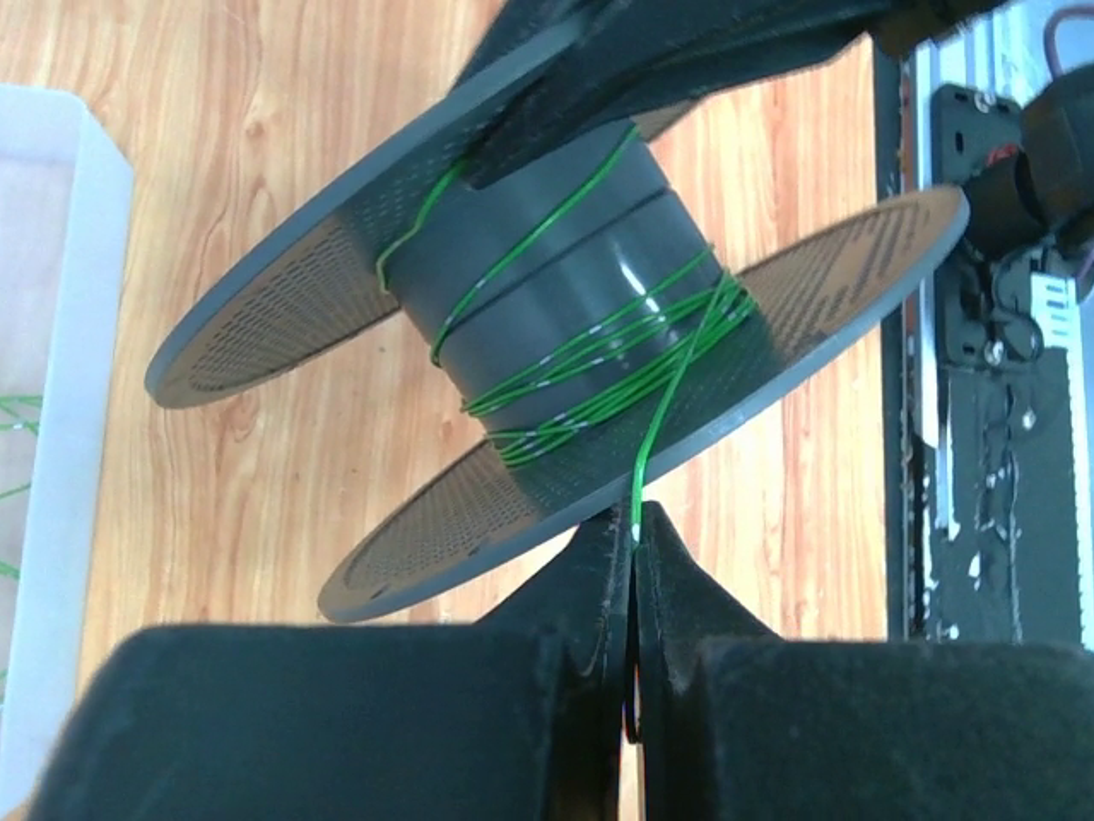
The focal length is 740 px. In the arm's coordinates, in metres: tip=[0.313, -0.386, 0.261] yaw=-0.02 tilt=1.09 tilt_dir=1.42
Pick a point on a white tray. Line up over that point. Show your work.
White tray: at (31, 231)
Going straight down, the gripper lands at: (522, 542)
Offset right in the picture ≈ -0.237 m
Offset up in the picture ≈ 0.137 m
Picture right, in the arm's axes = (cos(yaw), sin(yaw)) = (cos(-0.02), sin(-0.02)) = (1.000, -0.020)
Picture up, in the arm's axes = (-sin(yaw), cos(yaw)) = (0.020, 1.000)
Move = offset right × picture right + offset up × picture up = -0.237 × (1.000, -0.020) + 0.137 × (0.020, 1.000) = (-0.234, 0.142) m
Target = tip + move = (0.313, -0.386) + (-0.234, 0.142) = (0.079, -0.244) m
Length of the move = √((-0.234)² + 0.142²) = 0.274 m
Lined up already (within 0.02 m)? 0.274 ≥ 0.02, so no
